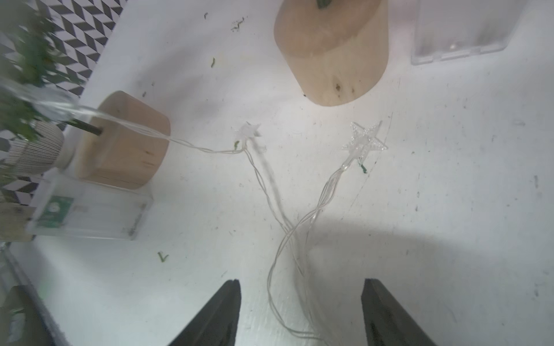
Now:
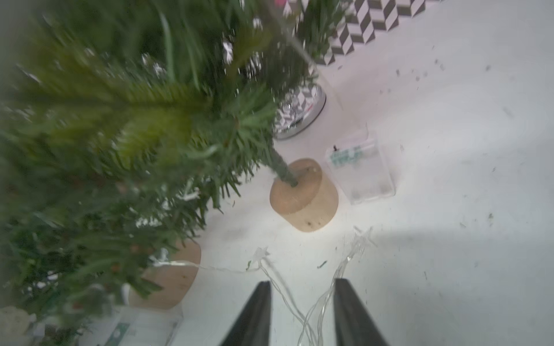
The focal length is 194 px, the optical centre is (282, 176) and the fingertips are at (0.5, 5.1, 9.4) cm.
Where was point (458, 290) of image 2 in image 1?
out of view
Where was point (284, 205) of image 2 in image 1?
[303, 42]
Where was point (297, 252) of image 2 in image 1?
[309, 134]
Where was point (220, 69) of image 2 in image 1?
out of view
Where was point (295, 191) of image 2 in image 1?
[326, 16]
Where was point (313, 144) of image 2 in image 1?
out of view
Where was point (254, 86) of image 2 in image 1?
out of view
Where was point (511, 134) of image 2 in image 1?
out of view
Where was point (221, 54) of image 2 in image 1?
out of view
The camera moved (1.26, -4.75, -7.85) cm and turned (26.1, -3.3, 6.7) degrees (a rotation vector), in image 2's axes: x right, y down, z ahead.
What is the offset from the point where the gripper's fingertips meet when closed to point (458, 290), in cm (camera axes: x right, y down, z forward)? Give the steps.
Same point in image 1: out of view, so can't triangulate
Depth by eye ≈ 14.4 cm
Right of the camera ≈ 13.1 cm
Down from the camera ≈ 7.9 cm
Offset = (right, down, depth) - fingertips = (13.1, 7.9, 14.4) - (0.5, 5.1, 9.4) = (12.6, 2.8, 5.0) cm
If I closed now, would that point be between the fingertips? no
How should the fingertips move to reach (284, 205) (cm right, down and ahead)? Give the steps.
Same point in image 1: (303, 42)
Lens distortion: small, but non-square pixels can throw off triangulation
Depth by eye ≈ 21.9 cm
Right of the camera ≈ 0.3 cm
Down from the camera ≈ 3.1 cm
Offset = (right, down, depth) - fingertips = (0.3, 3.1, 21.9) - (0.5, 5.1, 9.4) = (-0.2, -2.0, 12.5) cm
If I closed now, would that point be between the fingertips? no
